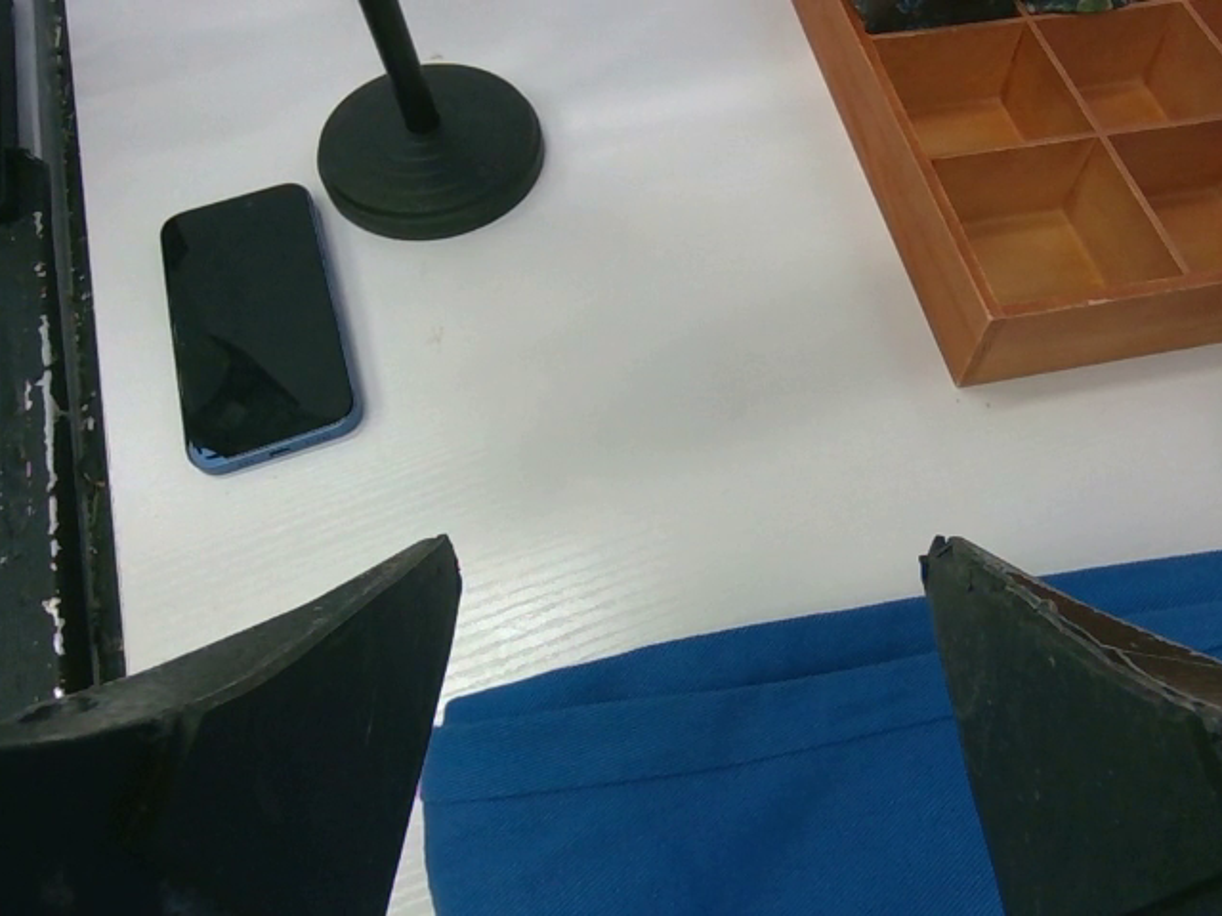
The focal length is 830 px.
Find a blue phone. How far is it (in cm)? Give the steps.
Location: (256, 333)
Edge pixels: (175, 347), (337, 309)
Span in the image = sqrt((337 - 175)^2 + (347 - 309)^2) = 166 px
Physical span ≈ 7.0 cm
Depth = focal length * physical span / span in the image = 830 * 7.0 / 166 = 35.0 cm
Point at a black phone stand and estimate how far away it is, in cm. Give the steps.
Location: (432, 151)
Edge pixels: (341, 103), (540, 162)
Span in the image = sqrt((540 - 341)^2 + (162 - 103)^2) = 208 px
Physical span ≈ 10.8 cm
Depth = focal length * physical span / span in the image = 830 * 10.8 / 208 = 43.1 cm
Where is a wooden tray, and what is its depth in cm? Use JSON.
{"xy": [1123, 224], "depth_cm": 36.4}
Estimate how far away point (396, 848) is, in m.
0.120
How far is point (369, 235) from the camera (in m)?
0.400
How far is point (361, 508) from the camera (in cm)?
33.1
